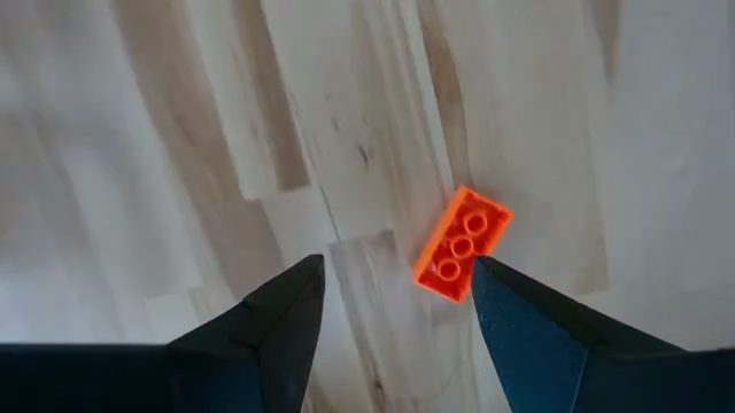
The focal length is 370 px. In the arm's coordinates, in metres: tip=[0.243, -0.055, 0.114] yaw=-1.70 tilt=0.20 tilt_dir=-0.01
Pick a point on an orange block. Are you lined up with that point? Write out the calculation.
Orange block: pixel (476, 218)
Going straight down, the gripper lands at: (392, 210)
Error right in the picture ≈ 0.049 m
Error up in the picture ≈ -0.002 m
Picture right, in the arm's axes = (cos(yaw), sin(yaw)) = (cos(-1.70), sin(-1.70)) = (-0.129, -0.992)
Picture up, in the arm's axes = (-sin(yaw), cos(yaw)) = (0.992, -0.129)
Move = error right · picture right + error up · picture up = 0.049 · (-0.129, -0.992) + (-0.002) · (0.992, -0.129) = (-0.008, -0.048) m
New position = tip + move = (0.243, -0.055) + (-0.008, -0.048) = (0.235, -0.103) m
Length of the move = √((-0.008)² + (-0.048)²) = 0.049 m
Lined up (within 0.02 m)? 0.049 ≥ 0.02, so no
